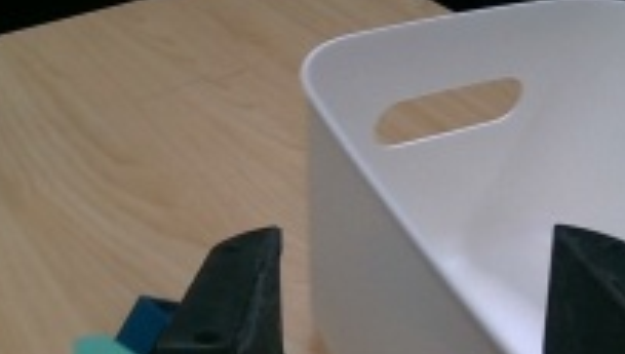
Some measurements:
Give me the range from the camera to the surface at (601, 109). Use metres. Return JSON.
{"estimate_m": 0.331}
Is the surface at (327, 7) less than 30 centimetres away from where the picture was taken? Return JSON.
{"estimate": false}
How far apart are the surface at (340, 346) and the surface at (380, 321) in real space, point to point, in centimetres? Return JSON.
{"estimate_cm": 7.0}
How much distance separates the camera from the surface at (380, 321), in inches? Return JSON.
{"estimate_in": 9.2}
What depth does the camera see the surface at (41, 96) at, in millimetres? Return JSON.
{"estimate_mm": 503}
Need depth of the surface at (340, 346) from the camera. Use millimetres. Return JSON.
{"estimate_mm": 297}
